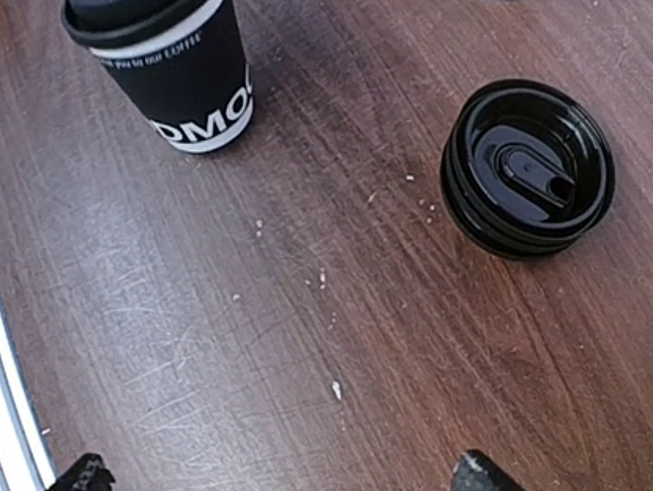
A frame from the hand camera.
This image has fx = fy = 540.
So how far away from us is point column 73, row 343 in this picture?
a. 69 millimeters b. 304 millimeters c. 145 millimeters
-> b
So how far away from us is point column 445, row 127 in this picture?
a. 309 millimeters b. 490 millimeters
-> a
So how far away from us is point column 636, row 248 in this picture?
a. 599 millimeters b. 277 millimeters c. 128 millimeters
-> b
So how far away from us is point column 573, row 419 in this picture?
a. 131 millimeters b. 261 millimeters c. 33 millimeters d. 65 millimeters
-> b
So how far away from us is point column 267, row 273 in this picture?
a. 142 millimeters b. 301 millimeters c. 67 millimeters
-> b
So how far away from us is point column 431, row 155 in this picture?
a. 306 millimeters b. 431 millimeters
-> a
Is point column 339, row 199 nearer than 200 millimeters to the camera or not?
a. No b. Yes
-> a
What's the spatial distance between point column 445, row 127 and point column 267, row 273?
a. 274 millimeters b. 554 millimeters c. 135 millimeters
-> c
